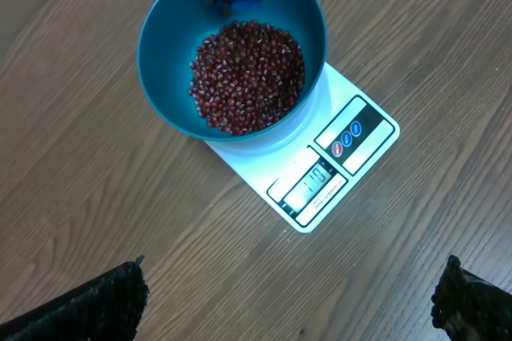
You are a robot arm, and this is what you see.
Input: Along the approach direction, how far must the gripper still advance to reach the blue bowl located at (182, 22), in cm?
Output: Counting only the direction the gripper points, the blue bowl located at (182, 22) is ahead of the jaw tips by 26.4 centimetres.
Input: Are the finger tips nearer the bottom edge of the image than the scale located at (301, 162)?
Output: Yes.
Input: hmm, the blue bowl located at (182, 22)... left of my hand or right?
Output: Horizontally, the blue bowl located at (182, 22) is offset from the gripper to the left.
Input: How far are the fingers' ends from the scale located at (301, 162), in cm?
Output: The gap from the gripper tips to the scale located at (301, 162) is around 23.0 centimetres.
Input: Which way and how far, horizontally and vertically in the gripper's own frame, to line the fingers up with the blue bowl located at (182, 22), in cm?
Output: In the gripper's frame, pointing the fingers straight at the blue bowl located at (182, 22) calls for a shift of 11.2 centimetres left and 7.2 centimetres up.
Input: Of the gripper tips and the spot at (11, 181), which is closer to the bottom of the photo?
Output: The gripper tips are nearer the bottom of the photo than the spot at (11, 181).
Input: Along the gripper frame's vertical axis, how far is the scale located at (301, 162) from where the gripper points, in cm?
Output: The up/down offset of the scale located at (301, 162) from the tool axis, in gripper coordinates, is 6.1 centimetres down.
